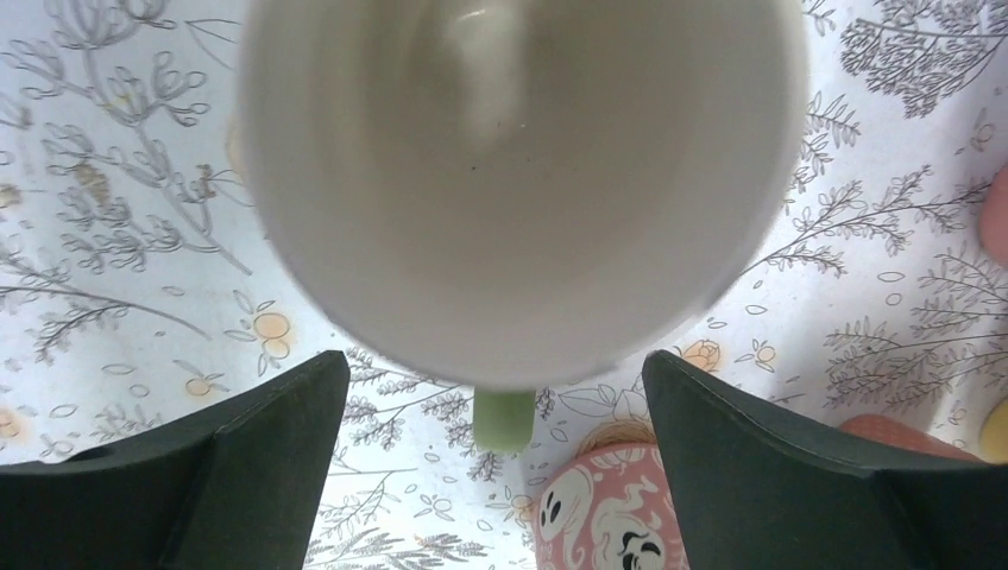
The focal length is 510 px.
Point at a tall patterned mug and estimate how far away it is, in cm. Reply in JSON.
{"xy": [520, 154], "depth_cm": 17.1}
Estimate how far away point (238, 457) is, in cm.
8.6
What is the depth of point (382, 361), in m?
0.202
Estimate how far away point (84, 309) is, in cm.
18.3
